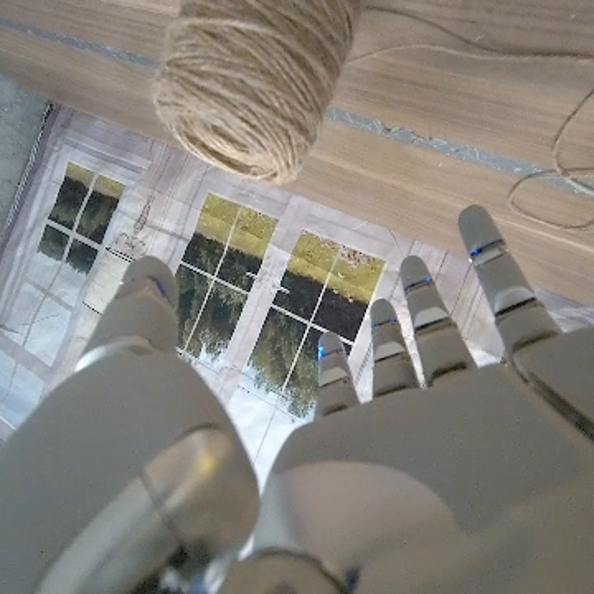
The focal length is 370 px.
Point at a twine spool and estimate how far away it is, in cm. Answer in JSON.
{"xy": [254, 50], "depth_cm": 13.0}
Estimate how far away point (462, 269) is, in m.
0.527
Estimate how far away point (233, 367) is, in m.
0.598
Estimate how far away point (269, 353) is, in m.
0.583
